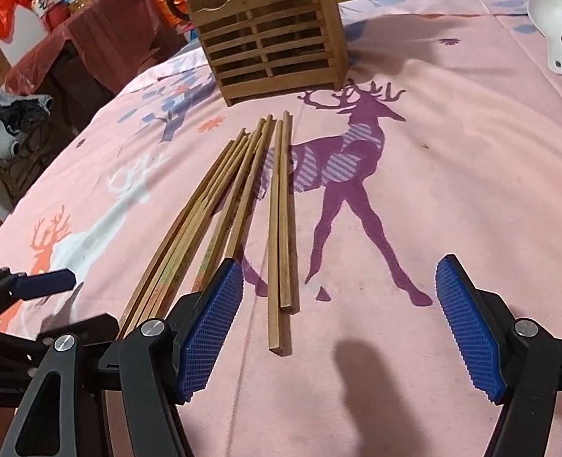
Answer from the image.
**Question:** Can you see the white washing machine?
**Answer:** No.

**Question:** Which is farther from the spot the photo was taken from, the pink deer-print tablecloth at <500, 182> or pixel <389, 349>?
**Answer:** pink deer-print tablecloth at <500, 182>

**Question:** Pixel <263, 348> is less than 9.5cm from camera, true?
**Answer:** No.

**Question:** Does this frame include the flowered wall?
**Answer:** No.

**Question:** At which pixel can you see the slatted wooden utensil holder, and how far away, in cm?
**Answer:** <270, 43>, 29cm

